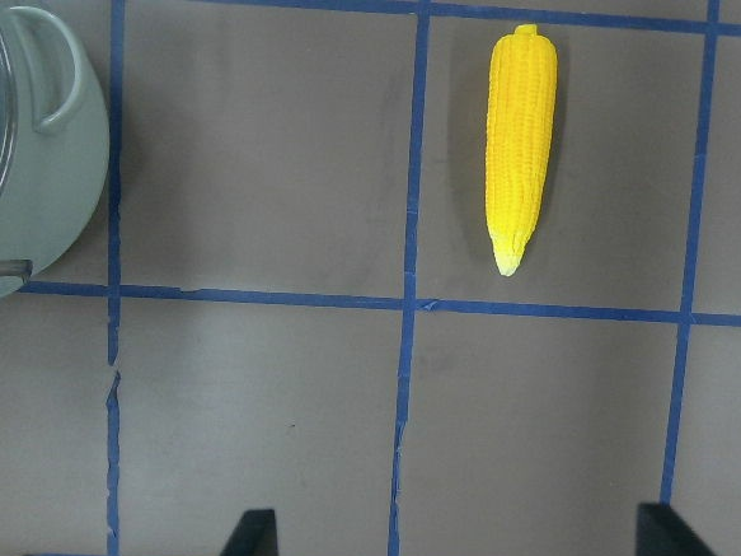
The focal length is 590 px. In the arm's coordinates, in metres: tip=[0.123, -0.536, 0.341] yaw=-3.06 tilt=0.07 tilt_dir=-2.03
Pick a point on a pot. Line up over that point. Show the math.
Pot: pixel (55, 139)
Where the gripper would land: (412, 358)
Error right in the image ≈ -0.224 m
Error up in the image ≈ 0.161 m
Image right, in the arm's axes = (cos(yaw), sin(yaw)) = (cos(-3.06), sin(-3.06)) = (-0.997, -0.082)
Image up, in the arm's axes = (-sin(yaw), cos(yaw)) = (0.082, -0.997)
Move = error right * image right + error up * image up = -0.224 * (-0.997, -0.082) + 0.161 * (0.082, -0.997) = (0.237, -0.142) m
New position = tip + move = (0.123, -0.536) + (0.237, -0.142) = (0.360, -0.678) m
Distance to move = sqrt(0.237^2 + (-0.142)^2) = 0.276 m
Lined up already (within 0.02 m)? 0.276 >= 0.02, so no
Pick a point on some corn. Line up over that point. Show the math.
Corn: pixel (524, 56)
Where the gripper would land: (412, 358)
Error right in the image ≈ 0.087 m
Error up in the image ≈ 0.230 m
Image right, in the arm's axes = (cos(yaw), sin(yaw)) = (cos(-3.06), sin(-3.06)) = (-0.997, -0.082)
Image up, in the arm's axes = (-sin(yaw), cos(yaw)) = (0.082, -0.997)
Move = error right * image right + error up * image up = 0.087 * (-0.997, -0.082) + 0.230 * (0.082, -0.997) = (-0.068, -0.236) m
New position = tip + move = (0.123, -0.536) + (-0.068, -0.236) = (0.055, -0.772) m
Distance to move = sqrt((-0.068)^2 + (-0.236)^2) = 0.246 m
Lined up already (within 0.02 m)? 0.246 >= 0.02, so no
